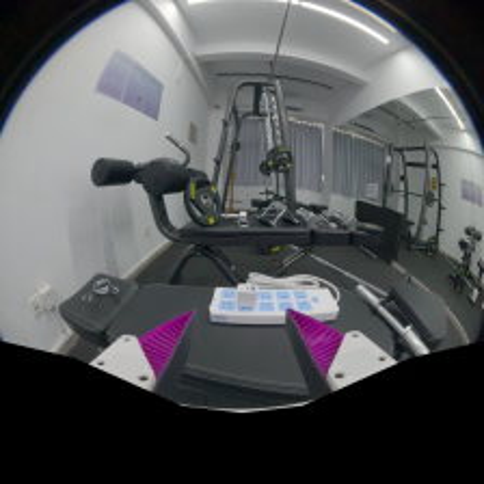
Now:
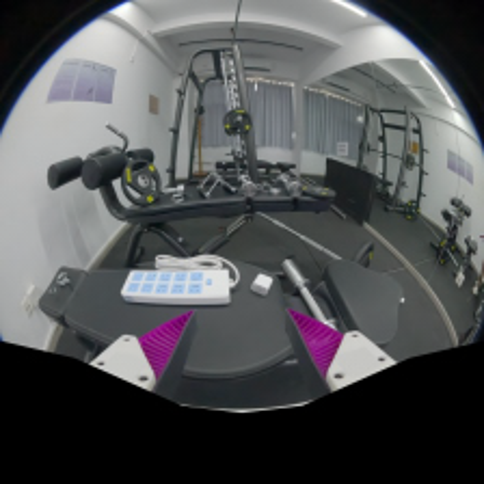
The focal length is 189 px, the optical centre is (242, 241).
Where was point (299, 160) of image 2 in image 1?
[328, 203]
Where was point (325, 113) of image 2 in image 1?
[351, 155]
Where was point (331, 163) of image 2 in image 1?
[361, 204]
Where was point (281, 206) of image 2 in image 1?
[338, 239]
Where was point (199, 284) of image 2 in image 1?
[307, 301]
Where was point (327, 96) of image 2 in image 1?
[353, 137]
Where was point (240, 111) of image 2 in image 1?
[283, 148]
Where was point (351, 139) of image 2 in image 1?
[375, 181]
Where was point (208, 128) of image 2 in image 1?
[241, 166]
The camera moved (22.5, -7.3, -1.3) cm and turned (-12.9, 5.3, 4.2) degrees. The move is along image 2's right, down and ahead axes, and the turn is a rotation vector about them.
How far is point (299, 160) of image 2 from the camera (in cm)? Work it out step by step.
In image 1: (328, 203)
Lens distortion: too large to triangulate
Estimated depth ≈ 421.6 cm
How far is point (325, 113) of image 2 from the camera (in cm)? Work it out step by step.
In image 1: (351, 155)
Lens distortion: too large to triangulate
Estimated depth ≈ 363.2 cm
